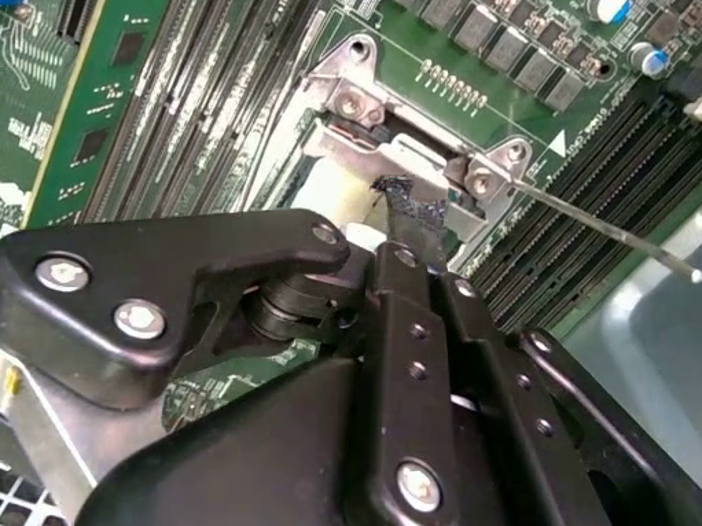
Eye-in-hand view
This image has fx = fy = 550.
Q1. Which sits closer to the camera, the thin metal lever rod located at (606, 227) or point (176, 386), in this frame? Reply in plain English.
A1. Out of the thin metal lever rod located at (606, 227) and point (176, 386), closest to the camera is the thin metal lever rod located at (606, 227).

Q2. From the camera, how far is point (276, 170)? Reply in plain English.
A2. The picture puts point (276, 170) at a depth of 16.8 centimeters.

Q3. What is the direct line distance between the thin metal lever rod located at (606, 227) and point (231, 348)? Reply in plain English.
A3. In the real scene, the thin metal lever rod located at (606, 227) and point (231, 348) are separated by 8.7 centimeters, point to point.

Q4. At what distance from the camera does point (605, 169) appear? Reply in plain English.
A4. The z-distance from the camera to point (605, 169) is 16.5 centimeters.

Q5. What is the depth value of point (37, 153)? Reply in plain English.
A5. From where the picture was taken, point (37, 153) is about 16.9 centimeters away.

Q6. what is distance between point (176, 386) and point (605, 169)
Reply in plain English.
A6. The vector from point (176, 386) to point (605, 169) has a length of 17.7 centimeters.

